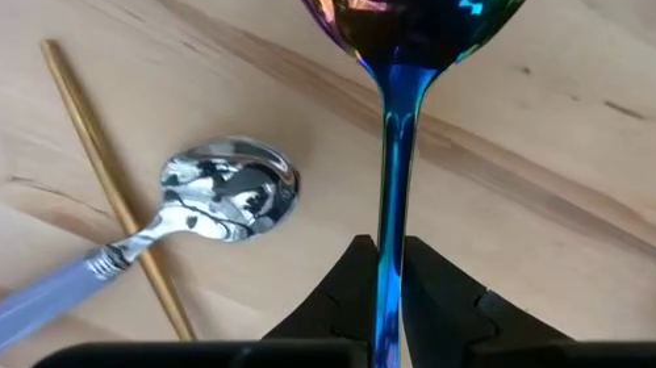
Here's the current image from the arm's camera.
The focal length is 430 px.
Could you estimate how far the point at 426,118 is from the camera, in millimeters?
It's 121 mm away.
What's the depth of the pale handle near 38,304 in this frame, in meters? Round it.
Roughly 0.16 m.
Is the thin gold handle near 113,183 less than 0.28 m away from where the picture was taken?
yes
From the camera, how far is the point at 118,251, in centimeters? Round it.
About 15 cm.
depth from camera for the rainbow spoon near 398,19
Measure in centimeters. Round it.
Depth: 7 cm.
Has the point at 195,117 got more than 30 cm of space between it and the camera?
no
